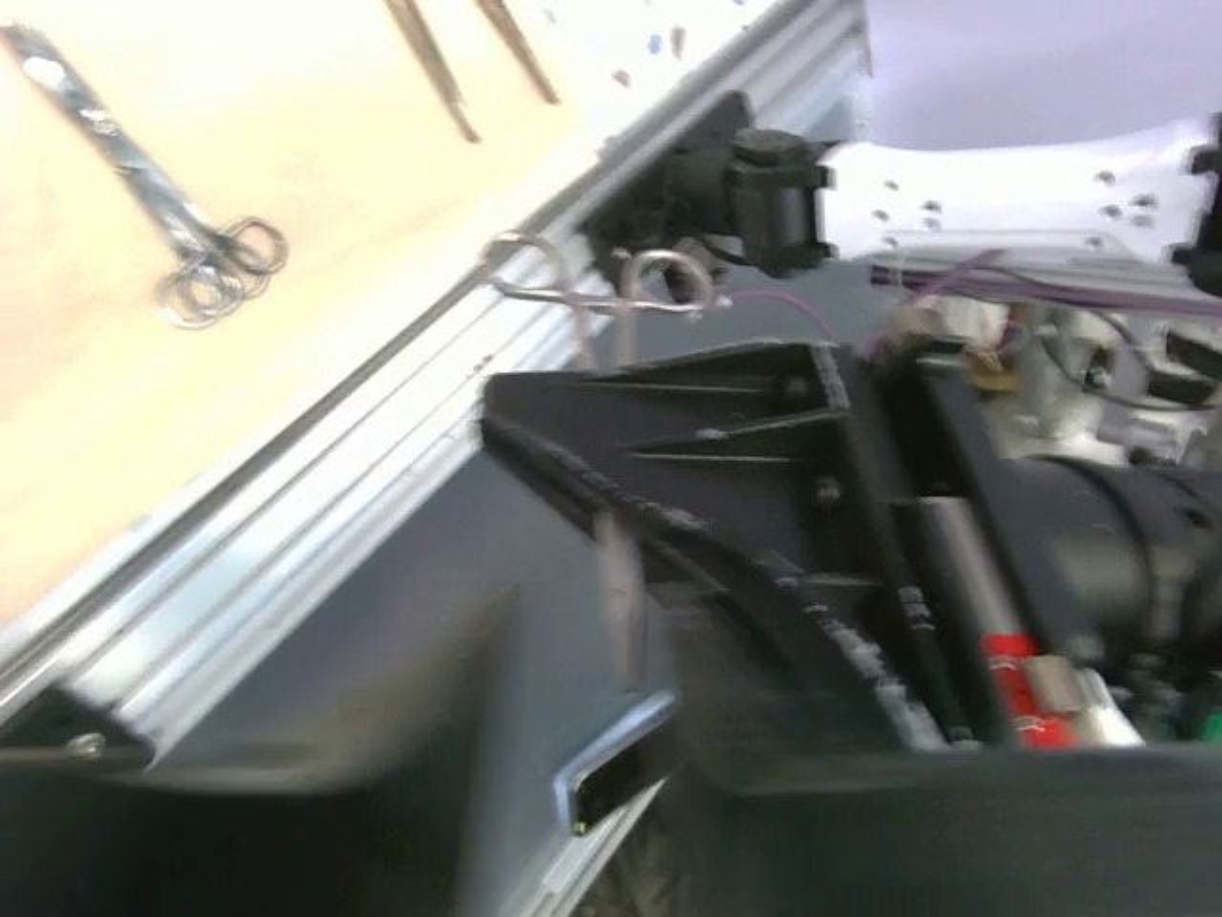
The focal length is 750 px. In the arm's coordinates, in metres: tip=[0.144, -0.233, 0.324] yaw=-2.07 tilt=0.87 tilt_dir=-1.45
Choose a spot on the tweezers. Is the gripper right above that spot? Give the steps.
Tweezers: at (447, 90)
Going straight down, the gripper lands at: (147, 339)
Offset right in the picture ≈ 0.179 m
Offset up in the picture ≈ 0.118 m
Picture right, in the arm's axes = (cos(yaw), sin(yaw)) = (cos(-2.07), sin(-2.07)) = (-0.479, -0.878)
Picture up, in the arm's axes = (-sin(yaw), cos(yaw)) = (0.878, -0.479)
Move = offset right · picture right + offset up · picture up = 0.179 · (-0.479, -0.878) + 0.118 · (0.878, -0.479) = (0.018, -0.214) m
Goal = tip + move = (0.144, -0.233) + (0.018, -0.214) = (0.162, -0.447) m
Length of the move = √(0.018² + (-0.214)²) = 0.215 m
Lined up (within 0.02 m)? 0.215 ≥ 0.02, so no
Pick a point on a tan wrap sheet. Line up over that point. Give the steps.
Tan wrap sheet: at (291, 113)
Going straight down, the gripper lands at: (147, 339)
Offset right in the picture ≈ 0.085 m
Offset up in the picture ≈ 0.102 m
Picture right, in the arm's axes = (cos(yaw), sin(yaw)) = (cos(-2.07), sin(-2.07)) = (-0.479, -0.878)
Picture up, in the arm's axes = (-sin(yaw), cos(yaw)) = (0.878, -0.479)
Move = offset right · picture right + offset up · picture up = 0.085 · (-0.479, -0.878) + 0.102 · (0.878, -0.479) = (0.049, -0.123) m
Goal = tip + move = (0.144, -0.233) + (0.049, -0.123) = (0.193, -0.356) m
Length of the move = √(0.049² + (-0.123)²) = 0.132 m
Lined up before moving (within 0.02 m)? 0.132 ≥ 0.02, so no
